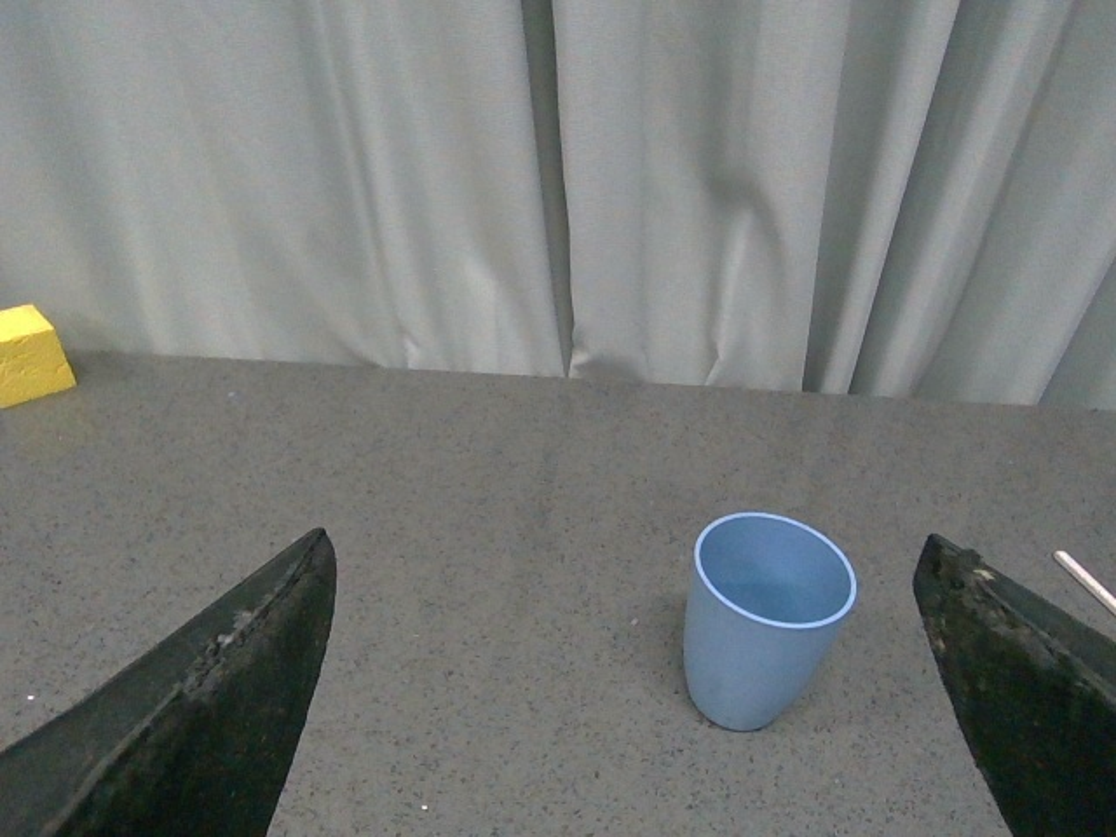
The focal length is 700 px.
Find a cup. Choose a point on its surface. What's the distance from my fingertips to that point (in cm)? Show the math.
Where the fingertips would meet: at (628, 554), depth ≈ 10.2 cm
Cup: at (759, 637), depth ≈ 31.8 cm
Ahead = object depth - fingertip depth = 31.8 - 10.2 = 21.6 cm
Right of the fingertips ≈ 8.2 cm
Down from the fingertips ≈ 7.7 cm
Distance = √(ahead² + right² + down²) = √(21.6² + 8.2² + 7.7²) = 24.4 cm
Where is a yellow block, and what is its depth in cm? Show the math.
Location: (32, 354)
Edge pixels: (38, 309), (38, 398)
Size in pixels = 398 - 309 = 89 px
Actual size ≈ 8.0 cm
Distance from the camera = focal length × actual size / size in pixels = 700 × 8.0 / 89 = 62.9 cm
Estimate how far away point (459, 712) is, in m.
0.38
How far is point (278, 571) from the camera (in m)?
0.08
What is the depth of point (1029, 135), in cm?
59.3
